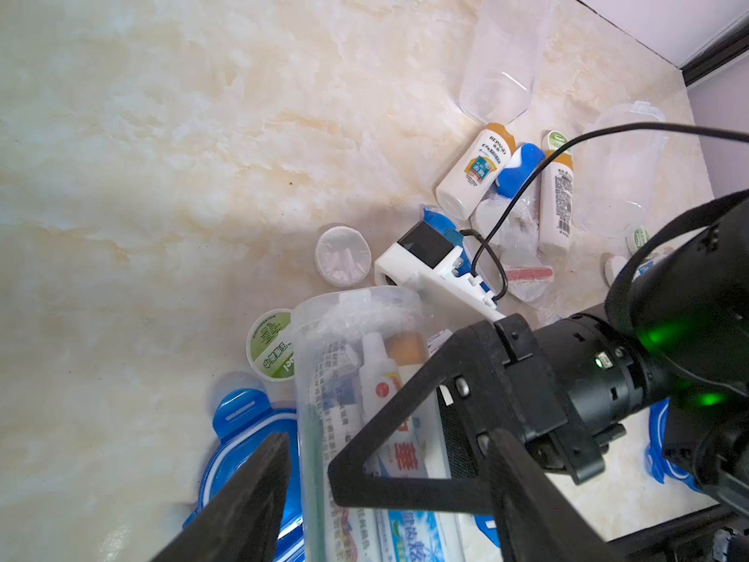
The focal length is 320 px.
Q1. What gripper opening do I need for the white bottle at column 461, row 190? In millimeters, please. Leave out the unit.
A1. 39

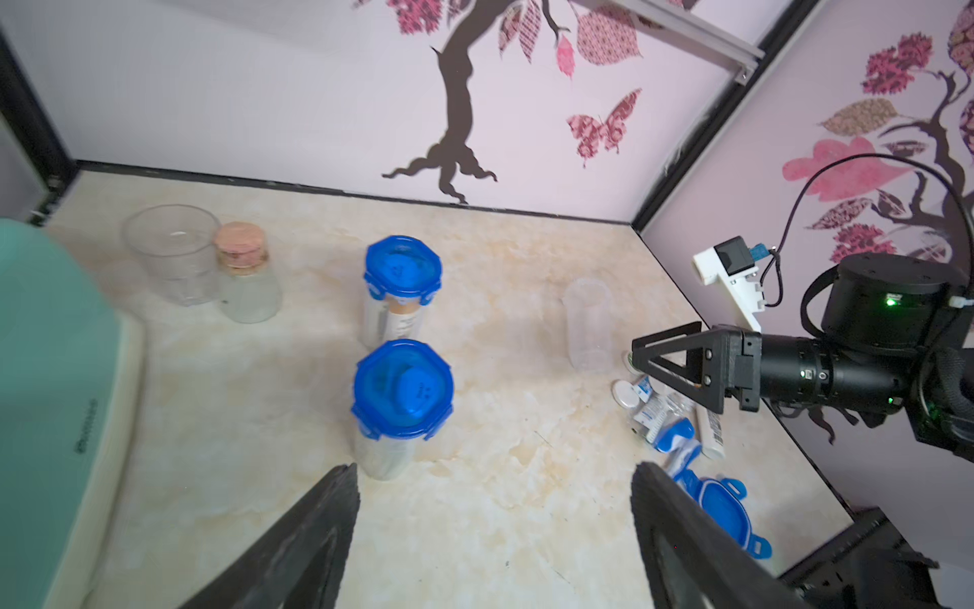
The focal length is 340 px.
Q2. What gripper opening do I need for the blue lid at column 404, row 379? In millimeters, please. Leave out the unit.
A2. 84

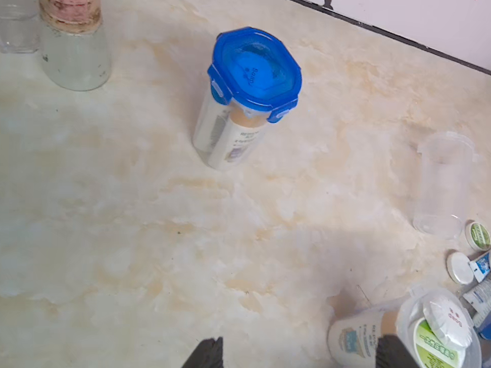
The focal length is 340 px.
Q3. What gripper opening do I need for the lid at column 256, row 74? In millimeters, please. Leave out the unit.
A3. 83

